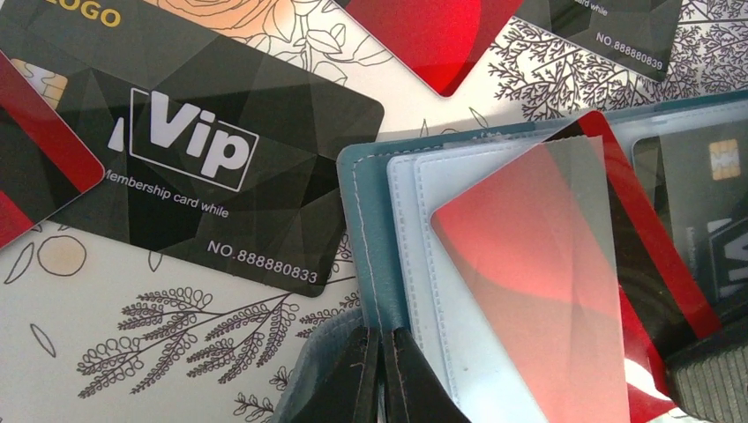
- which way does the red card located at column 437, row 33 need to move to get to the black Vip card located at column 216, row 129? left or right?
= left
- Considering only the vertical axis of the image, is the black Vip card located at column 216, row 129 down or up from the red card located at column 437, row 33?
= down
